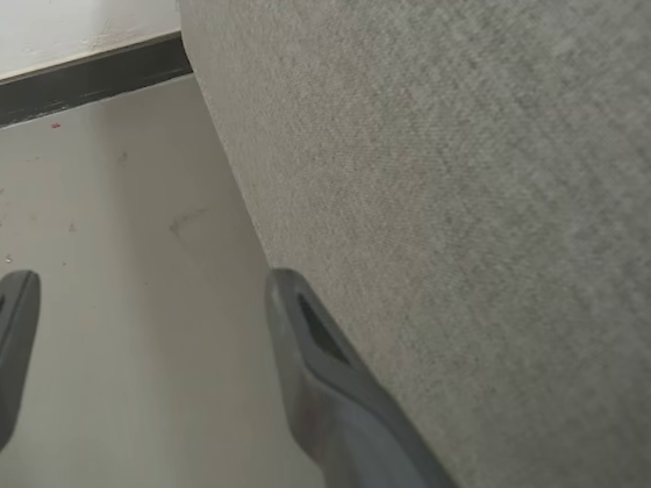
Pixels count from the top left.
(1) What is the distance between the camera and the spot at pixel (495, 179)? No need to be exact. Tell me briefly.
Solution: In camera coordinates, the spot at pixel (495, 179) has a depth of 120 mm.
(2) For this image, determine the depth of the spot at pixel (449, 112). No need to be exact. Tell me briefly.
Solution: The spot at pixel (449, 112) is at a depth of 129 mm.
(3) In this image, is the spot at pixel (314, 396) over 100 mm away from the camera? (Y/N)
Solution: N
